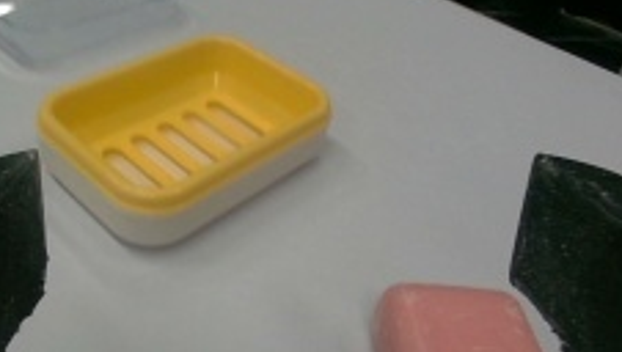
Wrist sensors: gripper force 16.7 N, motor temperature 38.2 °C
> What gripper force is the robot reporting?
16.7 N
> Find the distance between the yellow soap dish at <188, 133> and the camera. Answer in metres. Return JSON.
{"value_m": 0.306}
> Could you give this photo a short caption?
Yellow soap dish and pink block on a table
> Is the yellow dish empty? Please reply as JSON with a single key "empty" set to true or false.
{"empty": true}
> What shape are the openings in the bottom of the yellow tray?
Long, rounded slots
